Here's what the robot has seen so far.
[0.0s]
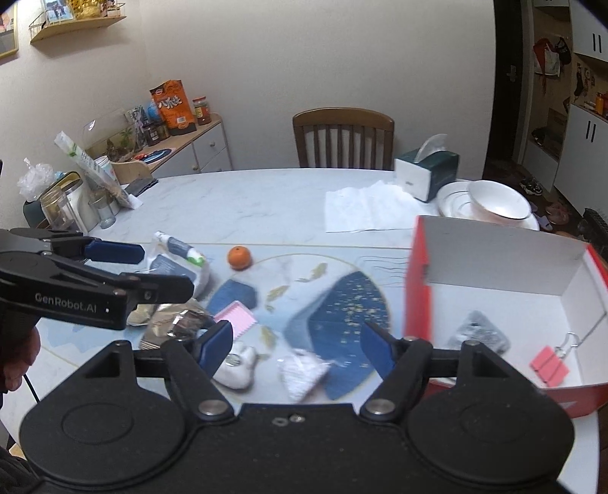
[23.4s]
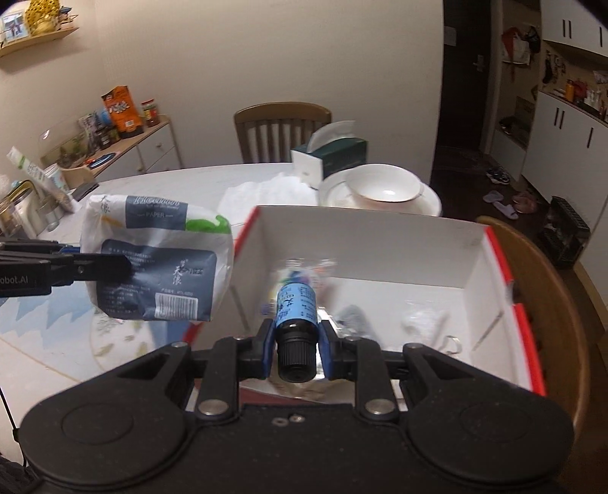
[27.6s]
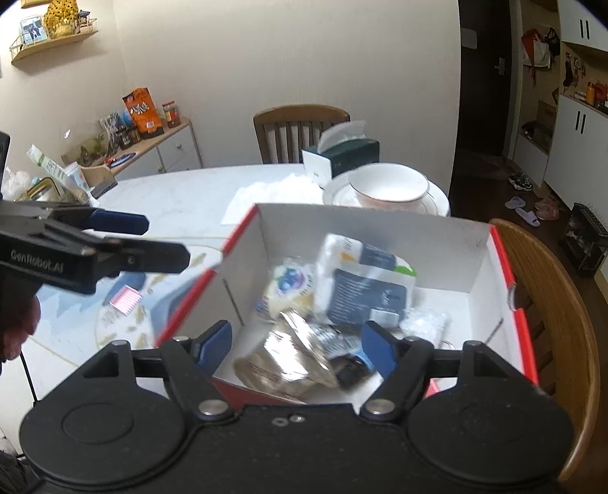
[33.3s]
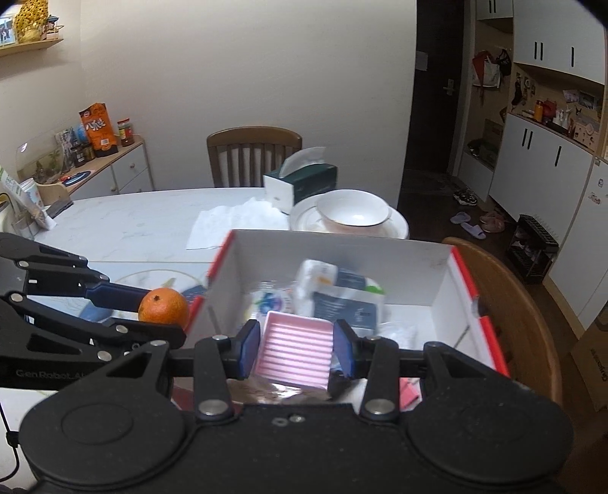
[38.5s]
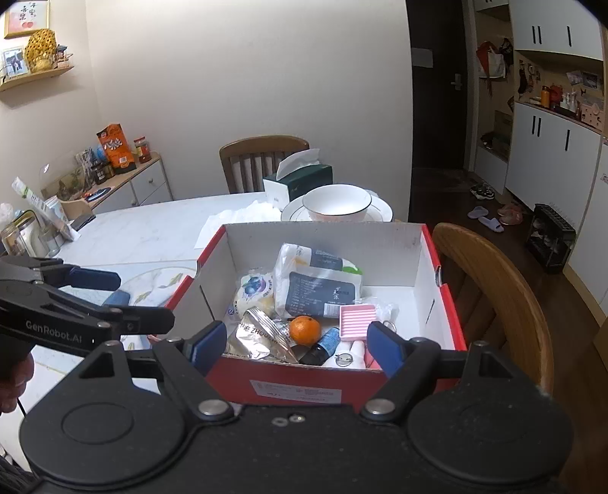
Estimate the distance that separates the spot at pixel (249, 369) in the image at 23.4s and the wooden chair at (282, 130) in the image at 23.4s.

128.1 cm

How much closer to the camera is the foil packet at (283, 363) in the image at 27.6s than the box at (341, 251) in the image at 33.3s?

11.0 cm

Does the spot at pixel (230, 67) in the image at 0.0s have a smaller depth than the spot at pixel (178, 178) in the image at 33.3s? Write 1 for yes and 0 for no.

1

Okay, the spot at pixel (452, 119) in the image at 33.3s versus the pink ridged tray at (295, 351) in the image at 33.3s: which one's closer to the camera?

the pink ridged tray at (295, 351) in the image at 33.3s

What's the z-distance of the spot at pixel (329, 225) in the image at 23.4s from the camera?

32.6 cm

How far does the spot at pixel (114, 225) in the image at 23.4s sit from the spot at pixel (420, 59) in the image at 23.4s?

128.3 cm

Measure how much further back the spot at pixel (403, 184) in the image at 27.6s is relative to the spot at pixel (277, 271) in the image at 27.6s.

7.6 cm

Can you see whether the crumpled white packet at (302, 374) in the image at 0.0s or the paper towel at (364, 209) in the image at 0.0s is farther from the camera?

the paper towel

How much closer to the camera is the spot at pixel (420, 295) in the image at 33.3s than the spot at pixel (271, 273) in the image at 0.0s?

5.6 cm

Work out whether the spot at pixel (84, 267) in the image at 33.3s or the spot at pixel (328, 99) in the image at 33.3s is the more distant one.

the spot at pixel (328, 99) in the image at 33.3s

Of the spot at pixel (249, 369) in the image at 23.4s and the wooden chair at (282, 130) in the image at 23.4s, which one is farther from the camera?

the wooden chair at (282, 130) in the image at 23.4s

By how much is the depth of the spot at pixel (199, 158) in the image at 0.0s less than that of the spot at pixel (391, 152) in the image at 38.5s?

17.3 cm

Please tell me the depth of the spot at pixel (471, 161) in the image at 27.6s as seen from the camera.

224.4 cm

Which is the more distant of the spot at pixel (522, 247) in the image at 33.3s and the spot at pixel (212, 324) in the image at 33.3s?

the spot at pixel (522, 247) in the image at 33.3s

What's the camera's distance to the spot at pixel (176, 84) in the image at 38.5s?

110.2 cm

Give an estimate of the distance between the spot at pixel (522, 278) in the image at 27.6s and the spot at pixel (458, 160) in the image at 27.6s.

242.5 cm

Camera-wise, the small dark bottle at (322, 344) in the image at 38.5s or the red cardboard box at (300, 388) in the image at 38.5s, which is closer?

the red cardboard box

